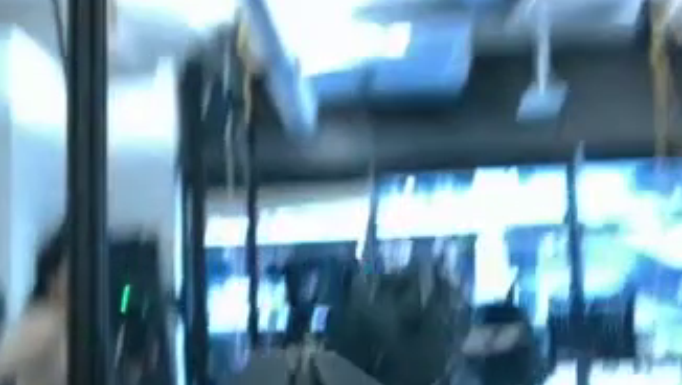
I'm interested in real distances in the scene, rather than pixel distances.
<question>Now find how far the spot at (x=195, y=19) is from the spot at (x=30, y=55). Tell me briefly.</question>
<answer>About 0.86 meters apart.</answer>
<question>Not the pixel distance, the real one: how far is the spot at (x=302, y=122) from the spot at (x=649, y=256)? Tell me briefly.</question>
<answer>Roughly 1.96 meters.</answer>
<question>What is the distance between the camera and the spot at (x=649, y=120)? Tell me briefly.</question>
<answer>Roughly 3.92 meters from the viewpoint.</answer>
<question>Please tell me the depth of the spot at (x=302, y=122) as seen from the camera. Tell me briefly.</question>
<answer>Roughly 3.91 meters.</answer>
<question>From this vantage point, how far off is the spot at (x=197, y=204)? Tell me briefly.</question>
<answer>Roughly 3.55 meters.</answer>
